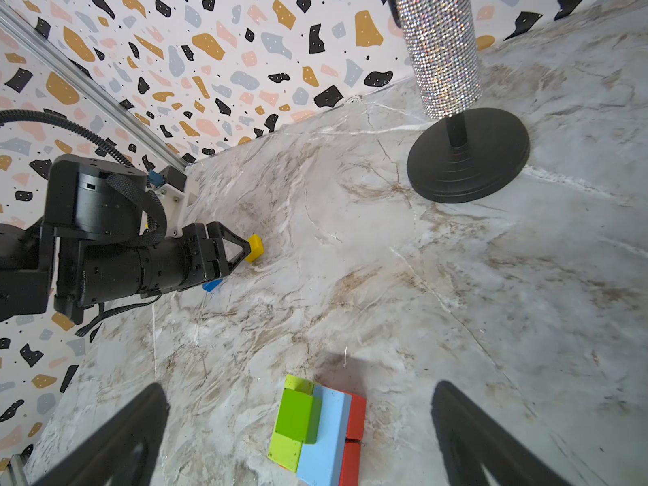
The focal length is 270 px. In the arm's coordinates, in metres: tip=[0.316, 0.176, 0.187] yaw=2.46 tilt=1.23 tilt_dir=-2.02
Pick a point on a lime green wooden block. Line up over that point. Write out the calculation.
Lime green wooden block: pixel (285, 448)
Spot straight below the gripper: (422, 442)
Gap right in the picture: about -0.095 m
Gap up in the picture: about 0.000 m
Picture right, in the arm's axes = (cos(yaw), sin(yaw)) = (cos(2.46), sin(2.46)) = (-0.777, 0.630)
Picture up, in the arm's axes = (-sin(yaw), cos(yaw)) = (-0.630, -0.777)
Move = gap right * picture right + gap up * picture up = -0.095 * (-0.777, 0.630) + 0.000 * (-0.630, -0.777) = (0.074, -0.060) m
New position = tip + move = (0.316, 0.176) + (0.074, -0.060) = (0.390, 0.116) m
Length of the move = sqrt(0.074^2 + (-0.060)^2) = 0.095 m
Lined up before the move (within 0.02 m)? 0.095 >= 0.02, so no
